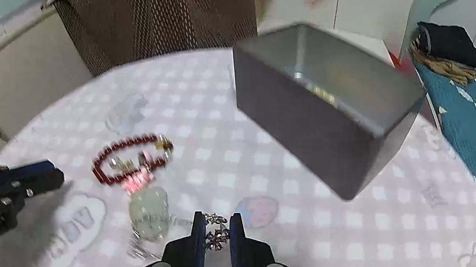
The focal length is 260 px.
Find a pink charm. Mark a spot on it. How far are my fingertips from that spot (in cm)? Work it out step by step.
Where the fingertips would meet: at (217, 227), depth ≈ 12.9 cm
Pink charm: at (143, 177), depth ≈ 19.8 cm
Ahead = object depth - fingertip depth = 19.8 - 12.9 = 6.9 cm
Right of the fingertips ≈ -5.8 cm
Down from the fingertips ≈ -2.0 cm
Total distance = √(ahead² + right² + down²) = √(6.9² + (-5.8)² + (-2.0)²) = 9.2 cm
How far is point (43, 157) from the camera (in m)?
0.239
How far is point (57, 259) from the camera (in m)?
0.163
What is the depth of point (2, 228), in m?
0.111
